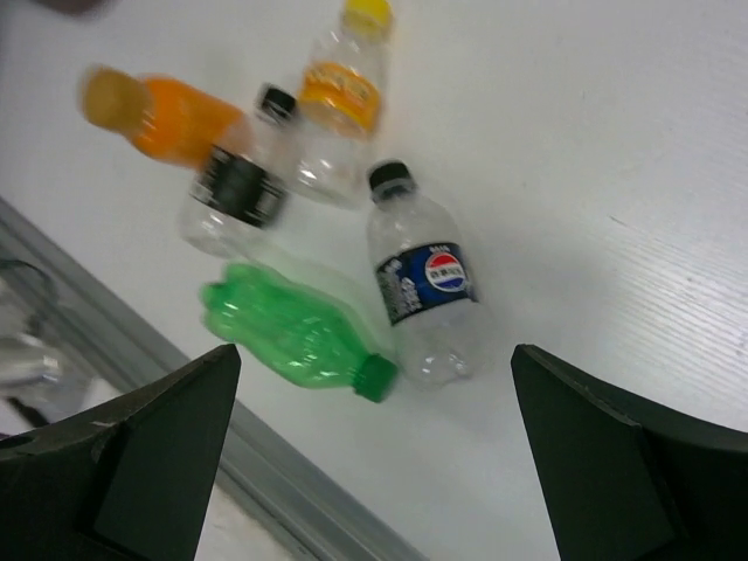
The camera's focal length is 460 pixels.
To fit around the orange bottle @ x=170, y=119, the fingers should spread 56 millimeters.
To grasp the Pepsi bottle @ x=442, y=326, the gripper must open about 56 millimeters.
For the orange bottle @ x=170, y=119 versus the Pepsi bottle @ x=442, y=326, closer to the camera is the Pepsi bottle.
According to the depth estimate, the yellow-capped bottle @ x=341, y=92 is 296 millimeters from the camera.
